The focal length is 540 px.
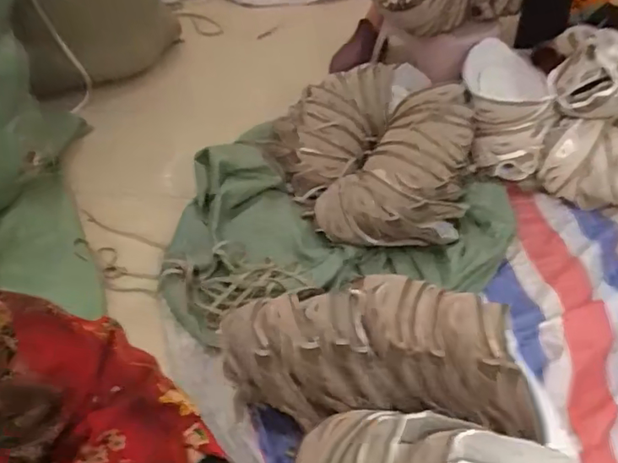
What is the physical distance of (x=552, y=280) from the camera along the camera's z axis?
3.148ft

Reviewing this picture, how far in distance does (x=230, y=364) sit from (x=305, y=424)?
134mm

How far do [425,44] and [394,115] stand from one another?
0.764 feet

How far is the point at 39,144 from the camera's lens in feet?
3.399

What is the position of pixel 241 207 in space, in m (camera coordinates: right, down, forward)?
(-0.119, -0.043, 0.954)

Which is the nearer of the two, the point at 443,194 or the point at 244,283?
the point at 244,283

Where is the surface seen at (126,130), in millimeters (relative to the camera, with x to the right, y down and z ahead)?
(-424, -234, 1248)

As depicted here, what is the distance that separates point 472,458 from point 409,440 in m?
0.083

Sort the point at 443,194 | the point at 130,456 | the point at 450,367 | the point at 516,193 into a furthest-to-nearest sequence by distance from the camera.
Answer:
the point at 516,193, the point at 443,194, the point at 450,367, the point at 130,456

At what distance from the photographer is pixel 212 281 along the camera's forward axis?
0.895m

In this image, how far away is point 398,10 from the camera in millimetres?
1001

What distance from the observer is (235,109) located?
1333 millimetres

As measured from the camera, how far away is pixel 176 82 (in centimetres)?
135.3

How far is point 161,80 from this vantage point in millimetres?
1349

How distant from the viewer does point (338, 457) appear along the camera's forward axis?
654 millimetres

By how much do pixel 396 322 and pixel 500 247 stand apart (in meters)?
0.334

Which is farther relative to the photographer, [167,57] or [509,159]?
[167,57]

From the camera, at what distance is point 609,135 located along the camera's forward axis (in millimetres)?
1043

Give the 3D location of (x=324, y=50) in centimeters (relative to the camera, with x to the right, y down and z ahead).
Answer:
(4.0, -46.9, 139.1)

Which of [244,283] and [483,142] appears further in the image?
[483,142]

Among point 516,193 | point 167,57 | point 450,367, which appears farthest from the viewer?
point 167,57

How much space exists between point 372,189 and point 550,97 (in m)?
0.412

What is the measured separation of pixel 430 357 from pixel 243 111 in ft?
2.819
